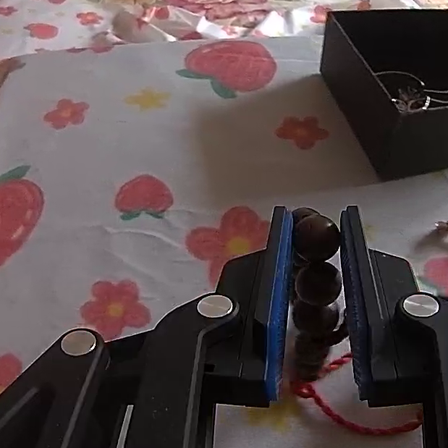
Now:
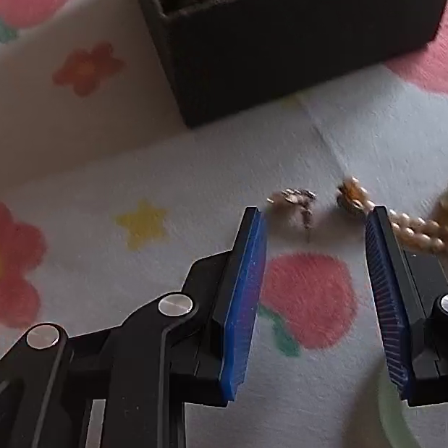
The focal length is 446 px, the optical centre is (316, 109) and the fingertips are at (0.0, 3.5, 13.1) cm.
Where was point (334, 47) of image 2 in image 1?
out of view
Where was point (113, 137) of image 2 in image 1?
[330, 178]
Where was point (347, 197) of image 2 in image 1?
out of view
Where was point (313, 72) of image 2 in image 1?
out of view
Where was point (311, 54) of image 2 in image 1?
out of view
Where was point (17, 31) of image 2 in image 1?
[234, 92]
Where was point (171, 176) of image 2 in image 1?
[372, 206]
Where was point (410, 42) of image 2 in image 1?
out of view
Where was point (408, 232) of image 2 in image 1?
out of view
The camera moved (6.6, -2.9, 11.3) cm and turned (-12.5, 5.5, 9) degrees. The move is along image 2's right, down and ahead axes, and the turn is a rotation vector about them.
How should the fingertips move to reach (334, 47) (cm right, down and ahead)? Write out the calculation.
Same point in image 1: out of view, so can't triangulate
Estimated depth ≈ 17.9 cm
Right of the camera = (x − centre x) × depth / focal length = (334 − 316) × 17.9 / 446 = 0.7 cm
Down from the camera = (y − centre y) × depth / focal length = (47 − 109) × 17.9 / 446 = -2.5 cm
Offset = (right, down, depth) − fingertips = (0.7, -2.5, 17.9) − (0.0, 3.5, 13.1) = (0.7, -6.0, 4.8) cm
Between the fingers? no
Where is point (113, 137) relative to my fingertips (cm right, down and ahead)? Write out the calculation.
Same point in image 1: (330, 178)
Lens distortion: too large to triangulate
Estimated depth ≈ 16.8 cm
Right of the camera ≈ -8.3 cm
Down from the camera ≈ 1.1 cm
Offset = (right, down, depth) − fingertips = (-8.3, 1.1, 16.8) − (0.0, 3.5, 13.1) = (-8.3, -2.4, 3.7) cm
Between the fingers? no
